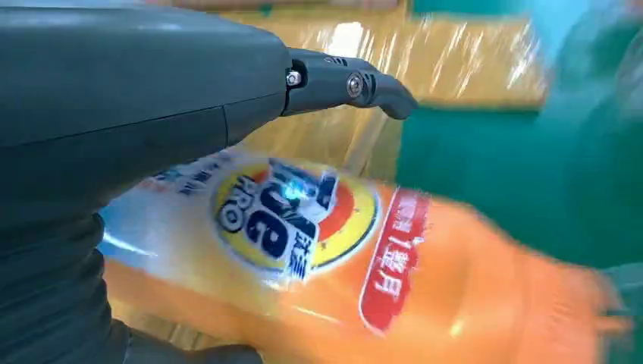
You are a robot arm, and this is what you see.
**What's the depth of the spot at (625, 203) in this frame? Answer in inches. Format: JSON**
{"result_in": 7.8}

**what depth is the spot at (271, 142) at
Answer in inches. Format: JSON**
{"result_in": 10.3}

**In this picture, how far from the camera is the spot at (311, 135)? Answer in inches. Format: JSON**
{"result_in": 10.3}

**Depth comparison between the spot at (375, 15) and the spot at (553, 131): which is farther? Format: JSON**
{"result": "spot at (375, 15)"}

**Given 6 inches, is the spot at (544, 214) nearer the camera than that? Format: JSON**
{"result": false}

